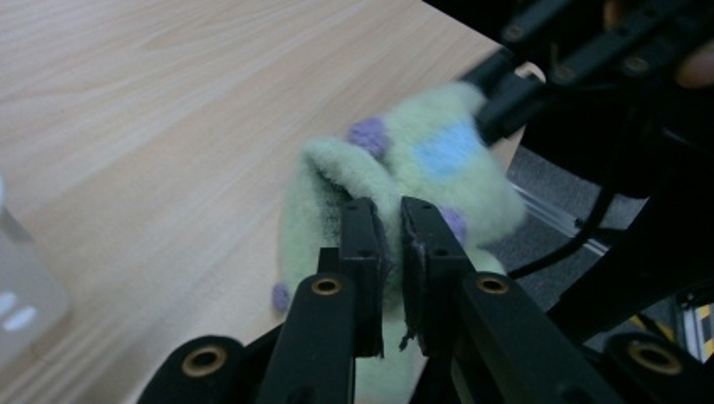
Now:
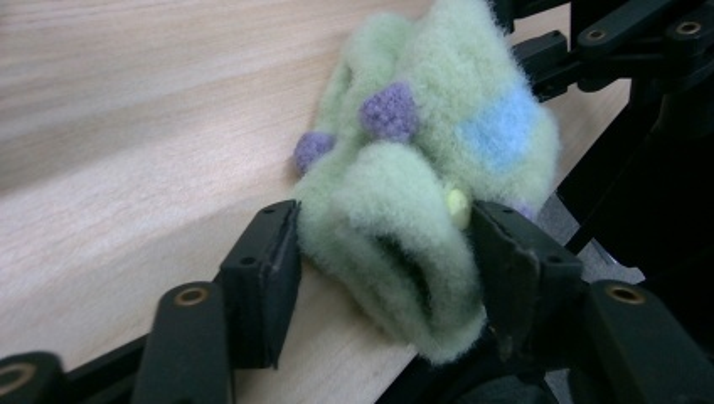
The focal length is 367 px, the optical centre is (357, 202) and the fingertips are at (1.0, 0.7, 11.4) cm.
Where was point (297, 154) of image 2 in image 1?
[273, 301]
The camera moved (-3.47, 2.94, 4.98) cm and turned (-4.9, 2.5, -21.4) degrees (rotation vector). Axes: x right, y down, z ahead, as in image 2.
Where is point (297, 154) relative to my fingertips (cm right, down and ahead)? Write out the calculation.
Same point in image 1: (273, 301)
Lens distortion: small
Without the rotation = (273, 301) rotated by (4.9, -2.5, 21.4) degrees = (233, 230)
Disparity in y = 230 - 154 = 76 px
Pixels from centre = 230 - 202 = 28 px
Depth = (focal length · move down - pixels from centre · move ahead) / disparity = (367 · 2.94 - 28 · 4.98) / 76 = (1078.98 - 139.44) / 76 = 939.54 / 76 = 12.4 cm
Right of the camera = (x - centre x) · depth / focal length = (297 - 357) · 12.4 / 367 = -2.0 cm
Down from the camera = (y - centre y) · depth / focal length = (154 - 202) · 12.4 / 367 = -1.6 cm
From the fingertips = (right, down, depth) - fingertips = (-2.0, -1.6, 12.4) - (1.0, 0.7, 11.4) = (-3.0, -2.3, 1.0) cm
Between the fingers? no
